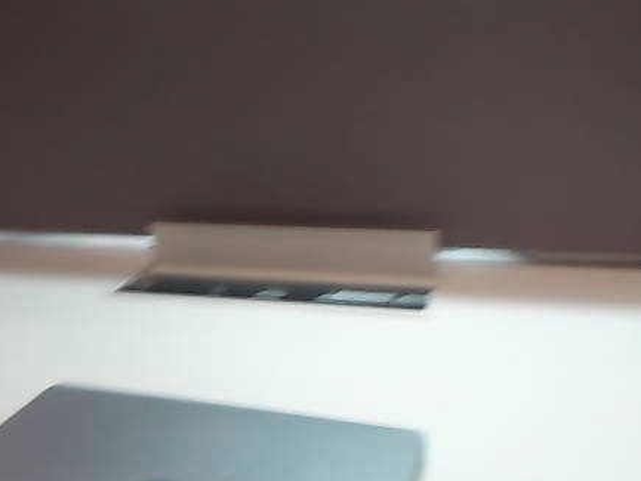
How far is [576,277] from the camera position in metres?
0.75

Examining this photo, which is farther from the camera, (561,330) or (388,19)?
(388,19)

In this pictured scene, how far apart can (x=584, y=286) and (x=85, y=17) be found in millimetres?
646

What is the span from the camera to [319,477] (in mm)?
440

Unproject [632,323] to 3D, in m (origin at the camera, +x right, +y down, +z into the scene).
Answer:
(0.307, 0.081, 0.642)

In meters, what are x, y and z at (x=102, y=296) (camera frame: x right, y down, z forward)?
(-0.255, 0.067, 0.809)

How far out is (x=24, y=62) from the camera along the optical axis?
871 mm

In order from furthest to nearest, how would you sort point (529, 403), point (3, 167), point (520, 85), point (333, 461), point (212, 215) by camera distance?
1. point (3, 167)
2. point (212, 215)
3. point (520, 85)
4. point (529, 403)
5. point (333, 461)

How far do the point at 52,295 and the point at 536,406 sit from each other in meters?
0.58

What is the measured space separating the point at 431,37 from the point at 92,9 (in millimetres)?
392

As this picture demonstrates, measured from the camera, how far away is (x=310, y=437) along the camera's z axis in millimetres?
481

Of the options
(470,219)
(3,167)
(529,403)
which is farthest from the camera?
(3,167)

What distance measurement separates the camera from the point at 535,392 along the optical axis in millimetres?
544

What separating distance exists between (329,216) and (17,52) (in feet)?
1.41

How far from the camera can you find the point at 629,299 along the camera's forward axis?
68.8 centimetres

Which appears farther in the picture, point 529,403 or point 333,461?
point 529,403

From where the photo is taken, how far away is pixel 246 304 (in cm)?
75.8

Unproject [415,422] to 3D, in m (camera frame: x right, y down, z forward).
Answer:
(0.075, 0.144, 0.521)

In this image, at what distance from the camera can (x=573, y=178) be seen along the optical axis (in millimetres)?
727

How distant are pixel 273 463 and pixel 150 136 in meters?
0.52

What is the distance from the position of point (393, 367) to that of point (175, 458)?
213 mm

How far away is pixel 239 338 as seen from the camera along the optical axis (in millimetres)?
681

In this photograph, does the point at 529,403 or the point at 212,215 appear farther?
the point at 212,215
